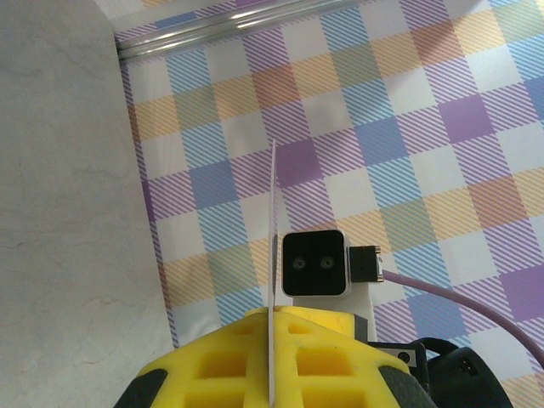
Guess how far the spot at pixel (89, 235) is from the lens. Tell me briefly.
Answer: In camera coordinates, the spot at pixel (89, 235) has a depth of 412 mm.
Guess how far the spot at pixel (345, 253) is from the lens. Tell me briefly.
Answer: In camera coordinates, the spot at pixel (345, 253) has a depth of 208 mm.
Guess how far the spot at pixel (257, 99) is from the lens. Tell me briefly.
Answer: In camera coordinates, the spot at pixel (257, 99) has a depth of 719 mm.
